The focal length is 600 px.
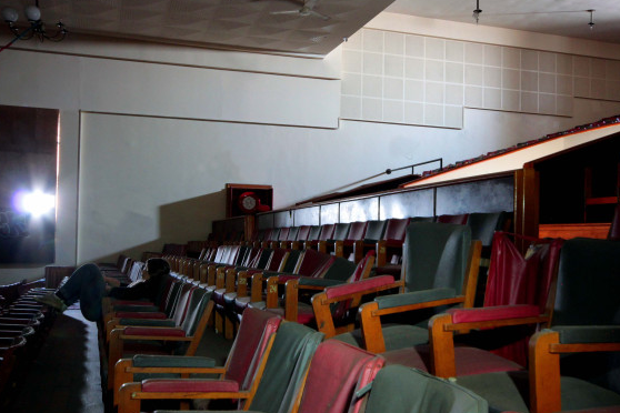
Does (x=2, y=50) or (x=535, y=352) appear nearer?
(x=535, y=352)

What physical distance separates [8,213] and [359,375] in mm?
6962

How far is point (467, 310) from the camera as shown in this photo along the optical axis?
1.23 metres

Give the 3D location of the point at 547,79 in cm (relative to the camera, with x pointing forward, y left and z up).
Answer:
(846, -343, 184)

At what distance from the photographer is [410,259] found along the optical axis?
6.19 feet

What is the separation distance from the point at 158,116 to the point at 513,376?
6.78 meters

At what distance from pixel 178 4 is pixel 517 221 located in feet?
16.3

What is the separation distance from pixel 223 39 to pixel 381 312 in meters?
6.15

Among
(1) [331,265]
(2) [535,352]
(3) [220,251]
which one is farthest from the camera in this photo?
(3) [220,251]

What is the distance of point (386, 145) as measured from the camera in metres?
7.93

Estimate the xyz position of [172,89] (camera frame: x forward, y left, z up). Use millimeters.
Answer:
(7381, 1652, 1417)

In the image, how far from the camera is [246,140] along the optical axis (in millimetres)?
7655

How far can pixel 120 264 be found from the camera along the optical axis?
6715 millimetres

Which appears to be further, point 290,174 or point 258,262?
point 290,174

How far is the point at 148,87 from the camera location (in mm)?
7302

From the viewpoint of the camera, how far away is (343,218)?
170 inches

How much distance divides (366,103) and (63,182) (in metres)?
3.81

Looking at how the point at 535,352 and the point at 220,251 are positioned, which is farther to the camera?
the point at 220,251

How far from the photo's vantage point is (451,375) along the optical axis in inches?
45.6

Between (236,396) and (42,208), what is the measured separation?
21.0 feet

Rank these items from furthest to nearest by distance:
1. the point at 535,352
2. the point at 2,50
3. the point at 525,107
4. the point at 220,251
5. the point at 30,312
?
the point at 525,107, the point at 2,50, the point at 220,251, the point at 30,312, the point at 535,352

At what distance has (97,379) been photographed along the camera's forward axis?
2.81m

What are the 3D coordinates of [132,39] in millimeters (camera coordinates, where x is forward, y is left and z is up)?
(7168, 2062, 1953)
